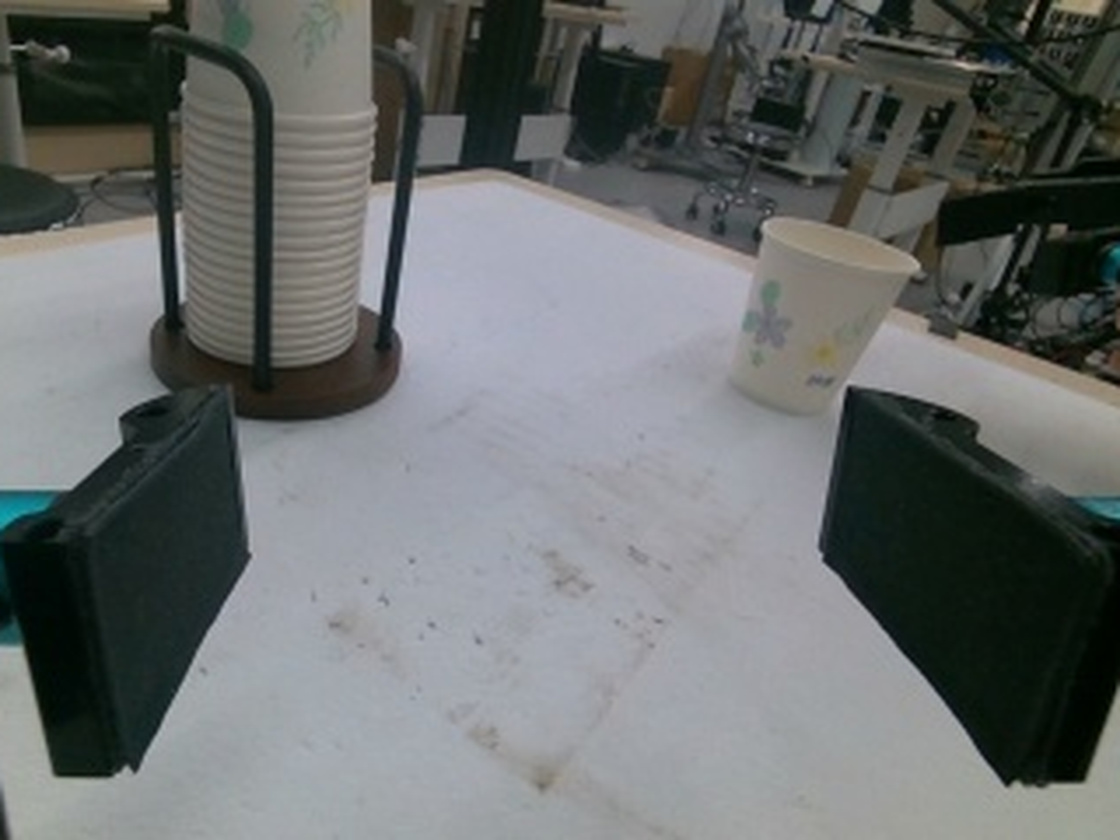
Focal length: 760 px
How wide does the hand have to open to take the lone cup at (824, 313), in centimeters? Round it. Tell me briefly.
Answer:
The lone cup at (824, 313) is roughly 6 cm across.
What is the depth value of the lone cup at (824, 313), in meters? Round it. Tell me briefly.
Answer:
The distance between the lens and the lone cup at (824, 313) is 0.35 m.
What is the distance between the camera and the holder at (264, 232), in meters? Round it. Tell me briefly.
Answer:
In this image, the depth of the holder at (264, 232) is roughly 0.26 m.
